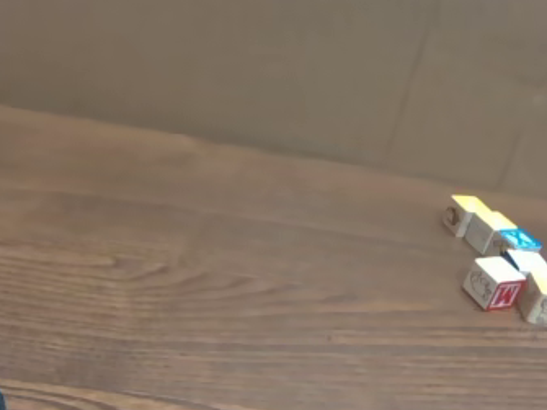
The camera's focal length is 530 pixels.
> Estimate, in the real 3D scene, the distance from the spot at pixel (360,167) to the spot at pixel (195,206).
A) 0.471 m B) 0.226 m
B) 0.226 m
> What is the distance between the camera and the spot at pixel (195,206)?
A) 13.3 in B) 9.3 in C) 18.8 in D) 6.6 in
C) 18.8 in
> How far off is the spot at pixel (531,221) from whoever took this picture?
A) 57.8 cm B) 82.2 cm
A) 57.8 cm
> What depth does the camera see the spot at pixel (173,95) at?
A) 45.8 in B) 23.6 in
B) 23.6 in
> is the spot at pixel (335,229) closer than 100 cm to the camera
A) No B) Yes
B) Yes
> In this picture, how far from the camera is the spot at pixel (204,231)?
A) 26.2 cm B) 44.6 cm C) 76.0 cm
B) 44.6 cm
